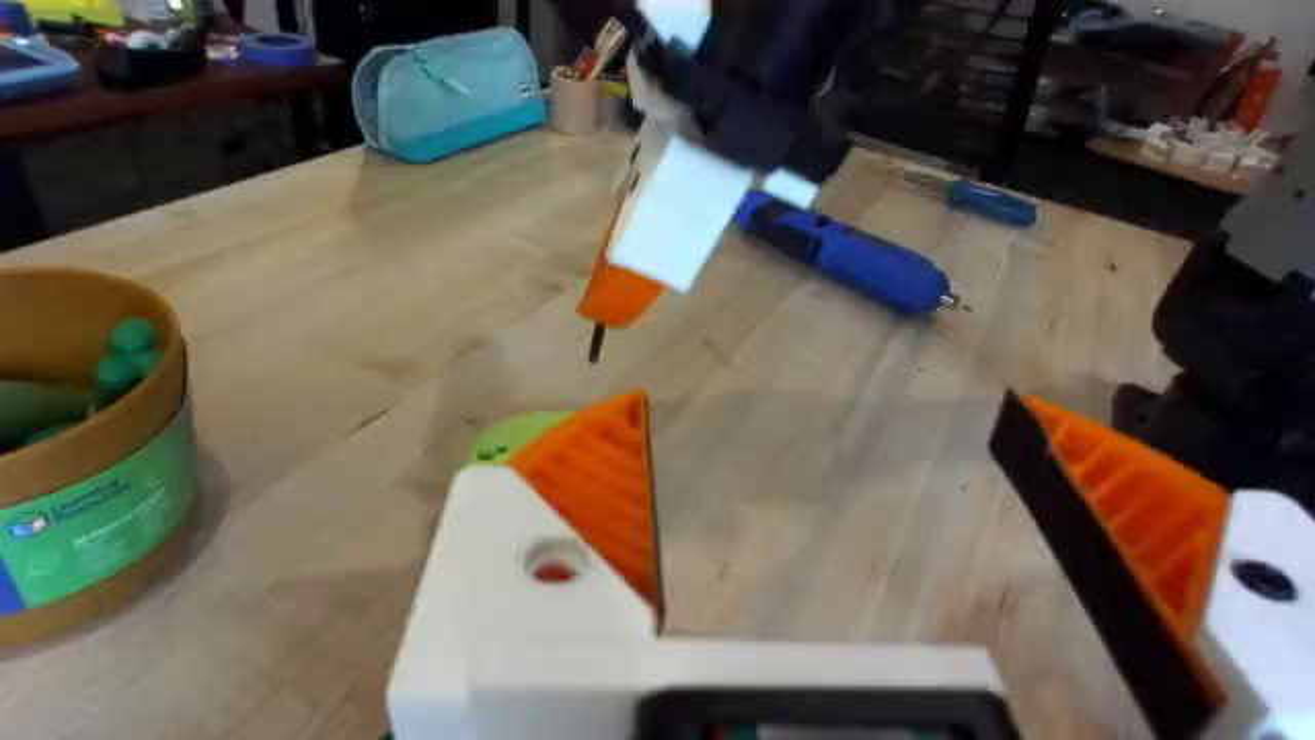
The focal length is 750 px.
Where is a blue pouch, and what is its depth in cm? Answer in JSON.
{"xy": [442, 93], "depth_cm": 75.0}
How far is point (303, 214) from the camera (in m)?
0.615
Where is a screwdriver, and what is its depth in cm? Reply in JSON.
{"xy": [853, 255], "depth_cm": 61.3}
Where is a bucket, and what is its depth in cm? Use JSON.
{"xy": [83, 473], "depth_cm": 26.3}
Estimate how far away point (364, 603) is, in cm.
32.4
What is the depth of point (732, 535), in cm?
38.3
